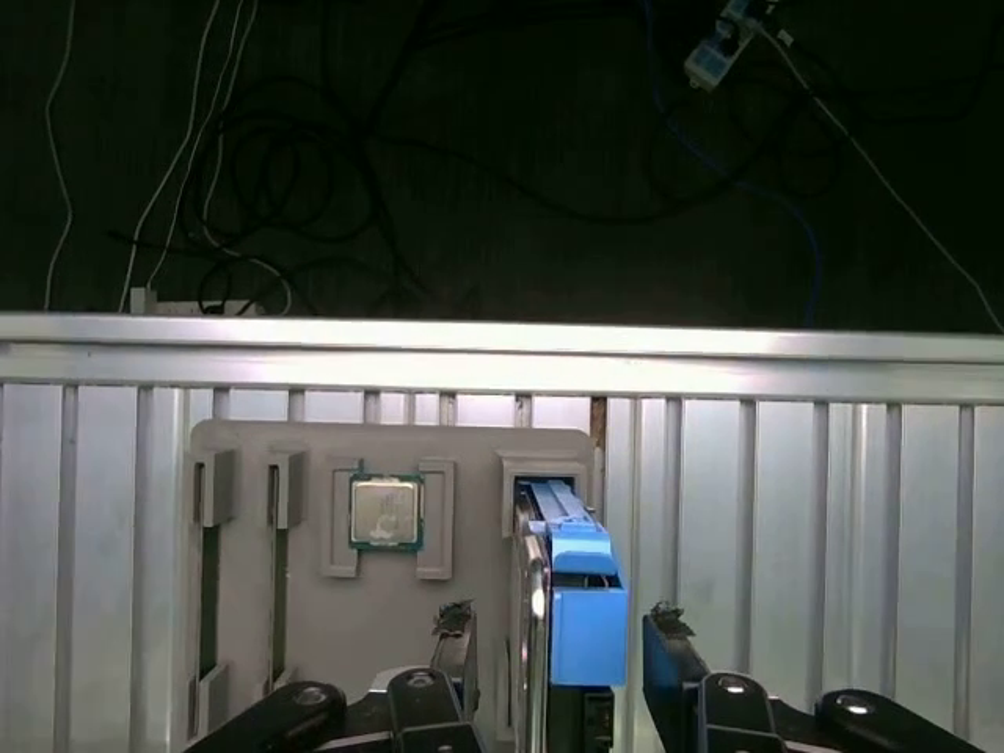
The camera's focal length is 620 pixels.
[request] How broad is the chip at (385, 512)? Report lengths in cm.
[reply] 4 cm
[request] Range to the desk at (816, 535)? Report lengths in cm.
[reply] 33 cm
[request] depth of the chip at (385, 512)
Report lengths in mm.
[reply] 306 mm
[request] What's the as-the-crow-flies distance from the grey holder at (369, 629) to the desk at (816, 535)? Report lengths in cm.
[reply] 24 cm
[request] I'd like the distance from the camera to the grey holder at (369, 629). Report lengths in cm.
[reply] 32 cm
